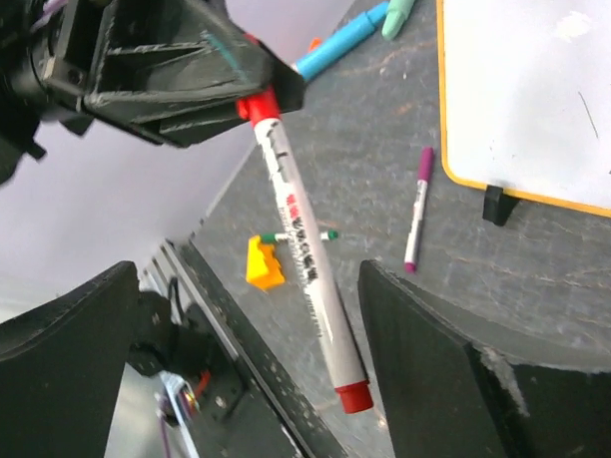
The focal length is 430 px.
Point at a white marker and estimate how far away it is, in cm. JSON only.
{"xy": [259, 109], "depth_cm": 15.5}
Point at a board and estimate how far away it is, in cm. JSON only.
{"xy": [558, 51], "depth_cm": 29.0}
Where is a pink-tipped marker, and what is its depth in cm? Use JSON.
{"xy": [426, 159], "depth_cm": 45.9}
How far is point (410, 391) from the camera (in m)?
0.08
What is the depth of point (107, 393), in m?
0.09
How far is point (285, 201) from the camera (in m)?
0.14
